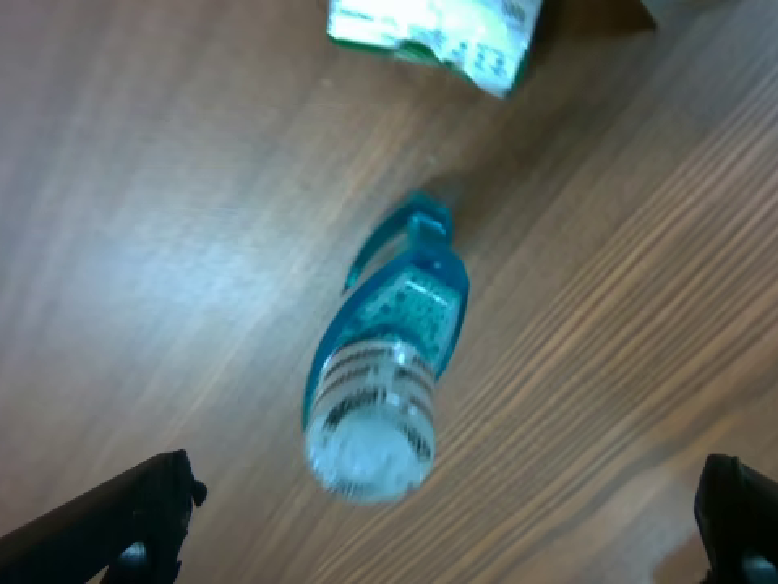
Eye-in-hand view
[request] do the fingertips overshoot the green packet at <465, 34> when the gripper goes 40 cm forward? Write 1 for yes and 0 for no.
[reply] 1
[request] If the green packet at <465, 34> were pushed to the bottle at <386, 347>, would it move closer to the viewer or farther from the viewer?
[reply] closer
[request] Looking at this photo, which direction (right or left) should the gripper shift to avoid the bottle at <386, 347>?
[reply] right
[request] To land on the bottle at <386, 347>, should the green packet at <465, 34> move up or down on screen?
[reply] down
